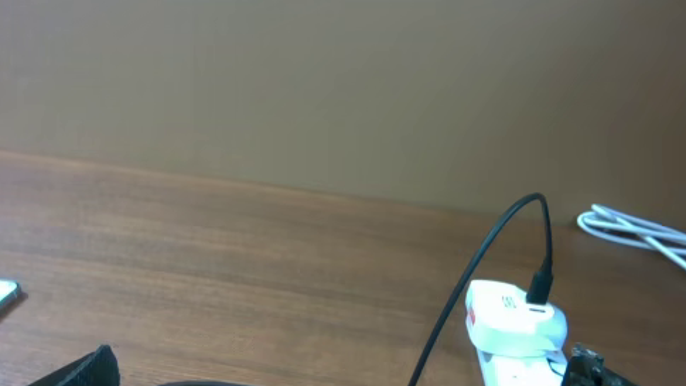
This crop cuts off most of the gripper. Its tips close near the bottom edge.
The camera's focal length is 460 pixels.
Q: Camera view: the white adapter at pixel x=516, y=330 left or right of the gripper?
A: right
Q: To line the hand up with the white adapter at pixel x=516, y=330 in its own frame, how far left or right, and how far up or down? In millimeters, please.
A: right 127 mm, down 147 mm
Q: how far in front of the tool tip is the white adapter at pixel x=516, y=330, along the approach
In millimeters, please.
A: 194 mm
